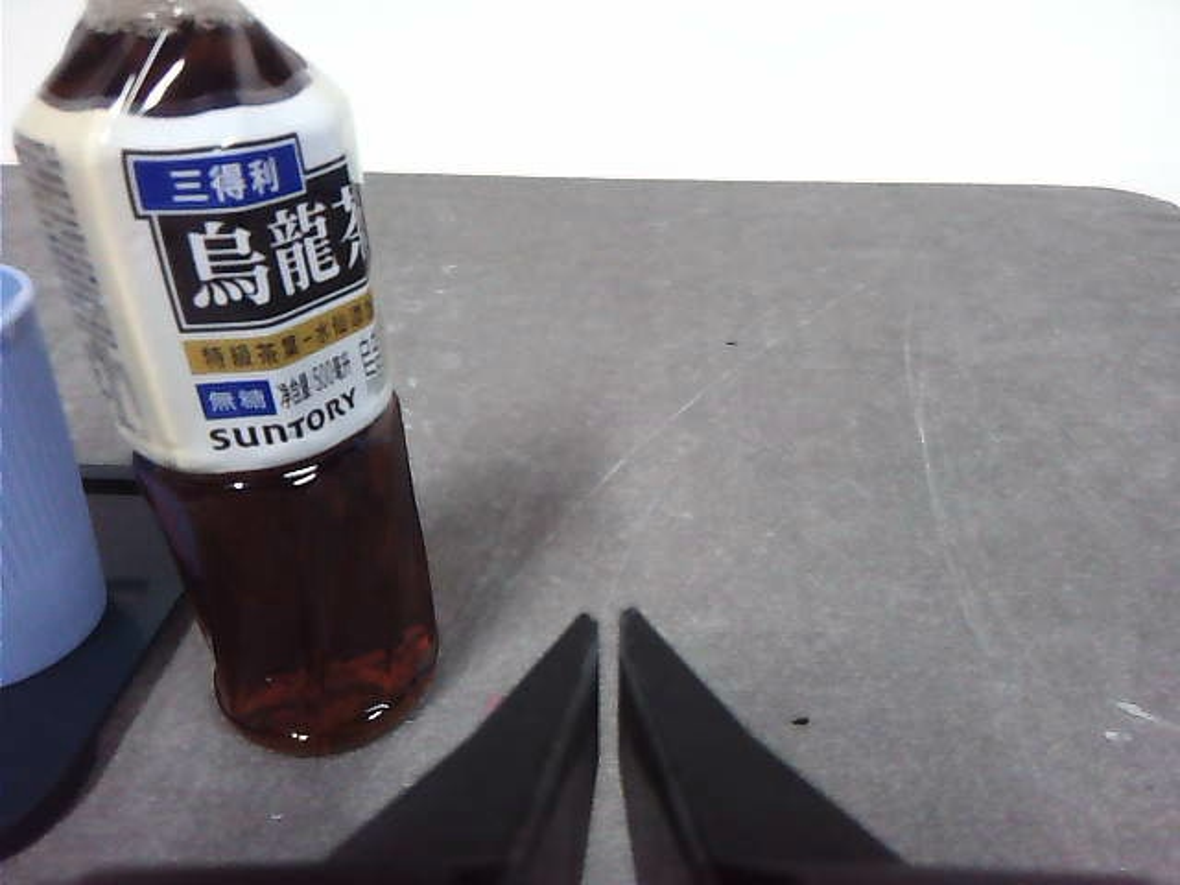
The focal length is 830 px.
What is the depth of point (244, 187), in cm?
15.2
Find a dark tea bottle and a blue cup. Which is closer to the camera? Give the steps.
Dark tea bottle: at (187, 148), depth ≈ 14.6 cm
Blue cup: at (50, 572), depth ≈ 24.1 cm
Depths: 14.6 < 24.1
Closer: dark tea bottle
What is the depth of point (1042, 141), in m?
0.649
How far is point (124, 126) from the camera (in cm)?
14.4
